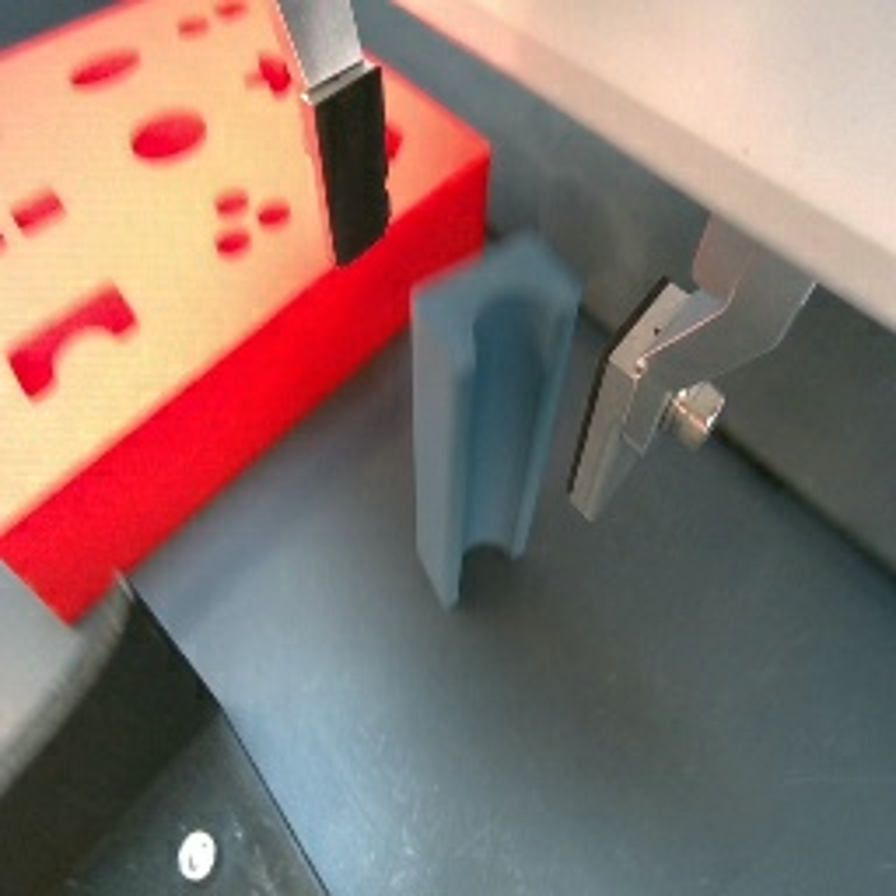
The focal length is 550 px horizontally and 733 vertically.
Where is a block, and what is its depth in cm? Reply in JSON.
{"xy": [491, 337], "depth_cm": 14.7}
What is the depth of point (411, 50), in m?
0.32
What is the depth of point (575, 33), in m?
0.07
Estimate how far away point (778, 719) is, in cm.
18.9
